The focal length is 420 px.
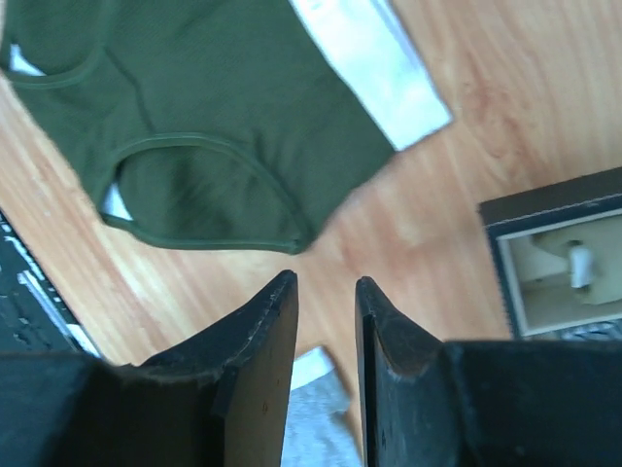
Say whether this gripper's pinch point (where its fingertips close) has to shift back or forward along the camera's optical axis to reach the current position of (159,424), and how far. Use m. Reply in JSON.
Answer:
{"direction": "back", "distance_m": 0.099}

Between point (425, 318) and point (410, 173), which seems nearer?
point (410, 173)

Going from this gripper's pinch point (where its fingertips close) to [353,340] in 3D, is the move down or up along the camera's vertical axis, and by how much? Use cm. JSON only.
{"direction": "down", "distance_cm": 6.1}

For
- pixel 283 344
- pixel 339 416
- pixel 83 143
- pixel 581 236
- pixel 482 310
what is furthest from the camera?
pixel 339 416

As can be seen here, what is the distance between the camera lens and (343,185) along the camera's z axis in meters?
0.267

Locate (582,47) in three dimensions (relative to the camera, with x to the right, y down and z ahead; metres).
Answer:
(0.141, -0.097, 0.204)

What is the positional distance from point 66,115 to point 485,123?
274 mm

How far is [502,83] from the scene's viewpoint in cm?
22.1

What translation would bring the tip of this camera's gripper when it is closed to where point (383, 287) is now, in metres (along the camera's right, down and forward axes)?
(0.045, 0.020, 0.135)

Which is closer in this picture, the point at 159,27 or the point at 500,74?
the point at 500,74

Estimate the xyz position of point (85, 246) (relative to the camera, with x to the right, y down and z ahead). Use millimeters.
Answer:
(-179, 10, 344)

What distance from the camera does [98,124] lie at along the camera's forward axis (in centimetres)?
28.9

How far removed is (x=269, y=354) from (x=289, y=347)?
0.033 meters

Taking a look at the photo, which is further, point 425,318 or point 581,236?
point 425,318

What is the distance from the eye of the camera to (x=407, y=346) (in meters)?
0.080

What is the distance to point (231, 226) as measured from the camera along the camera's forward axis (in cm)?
29.5

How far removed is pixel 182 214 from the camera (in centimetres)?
30.0

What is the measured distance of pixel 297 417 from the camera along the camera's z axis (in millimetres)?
313

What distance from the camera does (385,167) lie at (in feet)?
0.838

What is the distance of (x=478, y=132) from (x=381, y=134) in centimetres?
5.6

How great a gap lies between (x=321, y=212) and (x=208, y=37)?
0.126 meters

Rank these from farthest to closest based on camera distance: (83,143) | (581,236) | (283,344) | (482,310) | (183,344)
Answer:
1. (83,143)
2. (482,310)
3. (581,236)
4. (283,344)
5. (183,344)

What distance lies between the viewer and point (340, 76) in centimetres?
23.9

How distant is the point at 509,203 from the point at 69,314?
36.6cm

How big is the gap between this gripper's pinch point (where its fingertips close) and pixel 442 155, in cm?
13.5

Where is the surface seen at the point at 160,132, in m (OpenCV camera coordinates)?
(-0.098, -0.066, 0.280)

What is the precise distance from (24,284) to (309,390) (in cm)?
26.8
